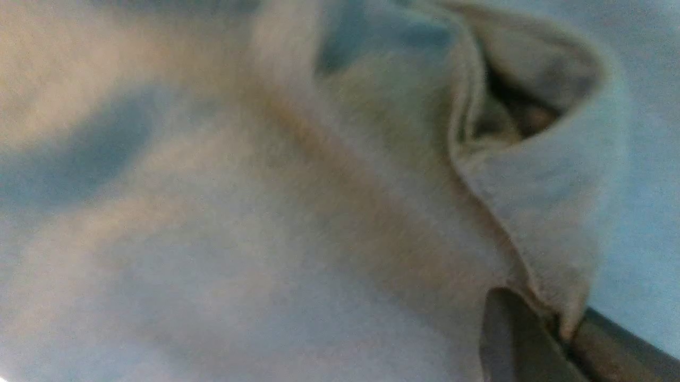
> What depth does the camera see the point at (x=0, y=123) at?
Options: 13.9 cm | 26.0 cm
13.9 cm
